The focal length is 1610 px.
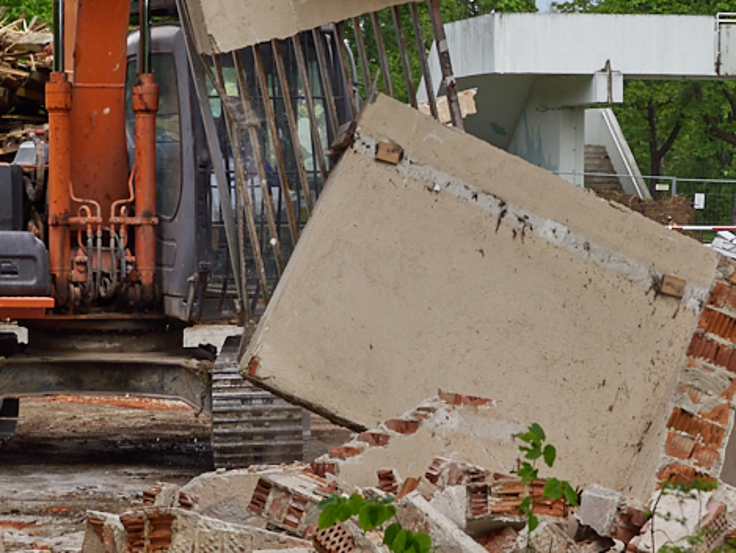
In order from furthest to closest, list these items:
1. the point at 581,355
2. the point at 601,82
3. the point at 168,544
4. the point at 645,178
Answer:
the point at 645,178, the point at 601,82, the point at 581,355, the point at 168,544

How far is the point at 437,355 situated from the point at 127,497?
2861mm

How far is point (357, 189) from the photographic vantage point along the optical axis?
6.95 m

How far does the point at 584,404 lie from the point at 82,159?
378 centimetres

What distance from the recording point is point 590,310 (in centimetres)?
688

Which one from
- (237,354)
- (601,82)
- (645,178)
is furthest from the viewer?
(645,178)

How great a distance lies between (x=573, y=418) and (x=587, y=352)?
0.29m

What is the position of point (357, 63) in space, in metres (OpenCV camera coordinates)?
(-0.05, -0.98, 7.34)

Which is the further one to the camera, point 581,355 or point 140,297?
point 140,297

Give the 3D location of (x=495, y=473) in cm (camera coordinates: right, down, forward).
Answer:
(49, 76, 623)

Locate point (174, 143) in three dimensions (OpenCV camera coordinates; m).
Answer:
(-1.11, -0.76, 9.22)

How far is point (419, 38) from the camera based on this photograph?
7.26m

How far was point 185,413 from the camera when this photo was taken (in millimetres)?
13691

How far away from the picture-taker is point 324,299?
22.8ft

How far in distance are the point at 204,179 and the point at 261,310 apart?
5.19 ft

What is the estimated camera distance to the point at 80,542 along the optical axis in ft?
23.3

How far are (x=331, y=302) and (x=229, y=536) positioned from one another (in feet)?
4.95

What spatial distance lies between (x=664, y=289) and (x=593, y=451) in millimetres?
753

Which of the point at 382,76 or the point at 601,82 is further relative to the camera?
the point at 601,82

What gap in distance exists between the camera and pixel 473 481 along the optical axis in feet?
19.8

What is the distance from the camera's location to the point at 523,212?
692 centimetres

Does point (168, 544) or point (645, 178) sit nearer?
point (168, 544)

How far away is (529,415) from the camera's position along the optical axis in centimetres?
686
